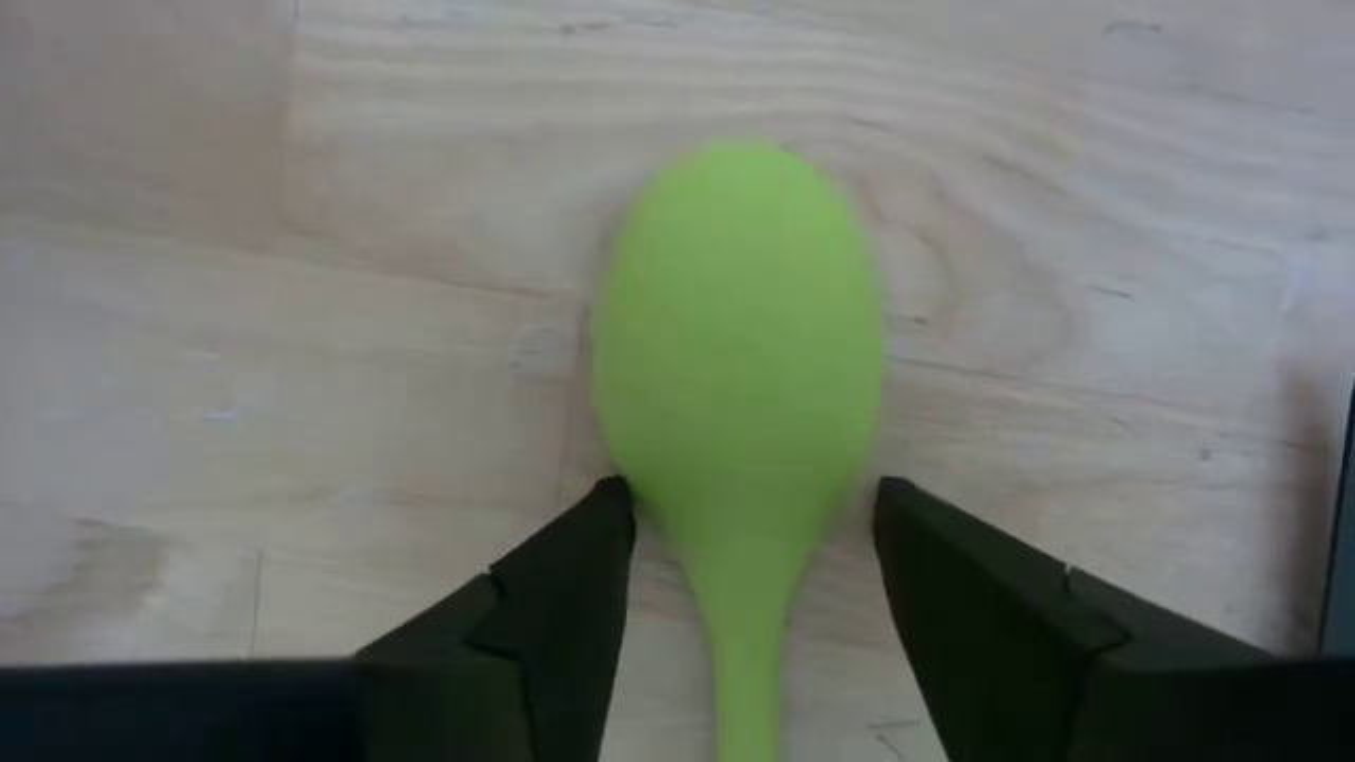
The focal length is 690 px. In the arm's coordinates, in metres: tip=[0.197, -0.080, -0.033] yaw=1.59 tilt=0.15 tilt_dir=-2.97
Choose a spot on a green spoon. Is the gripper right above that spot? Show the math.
Green spoon: at (737, 403)
Spot straight below the gripper: (746, 507)
Gap right in the image ≈ -0.003 m
Gap up in the image ≈ 0.021 m
Image right, in the arm's axes = (cos(yaw), sin(yaw)) = (cos(1.59), sin(1.59)) = (-0.019, 1.000)
Image up, in the arm's axes = (-sin(yaw), cos(yaw)) = (-1.000, -0.019)
Move = gap right × image right + gap up × image up = -0.003 × (-0.019, 1.000) + 0.021 × (-1.000, -0.019) = (-0.021, -0.003) m
New position = tip + move = (0.197, -0.080) + (-0.021, -0.003) = (0.176, -0.083) m
Length of the move = √((-0.021)² + (-0.003)²) = 0.021 m
Lined up (within 0.02 m)? 0.021 ≥ 0.02, so no
